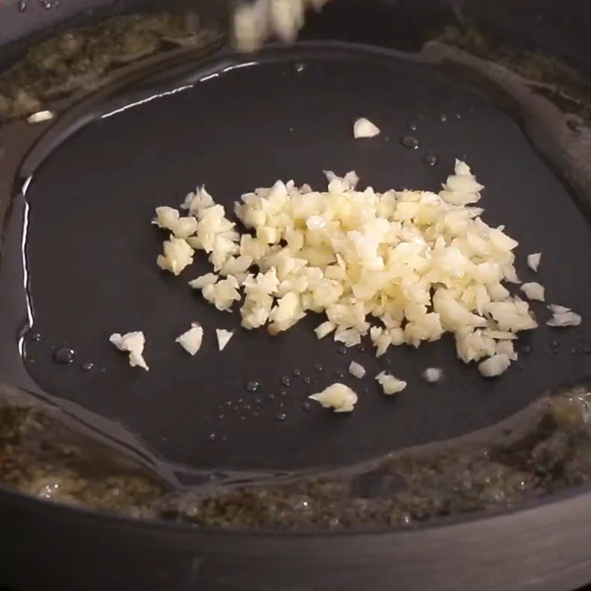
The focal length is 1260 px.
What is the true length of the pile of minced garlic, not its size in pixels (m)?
0.093 m.
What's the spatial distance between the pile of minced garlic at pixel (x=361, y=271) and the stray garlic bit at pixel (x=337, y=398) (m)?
0.030 m.
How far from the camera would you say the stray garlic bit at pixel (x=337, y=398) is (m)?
0.263 m.
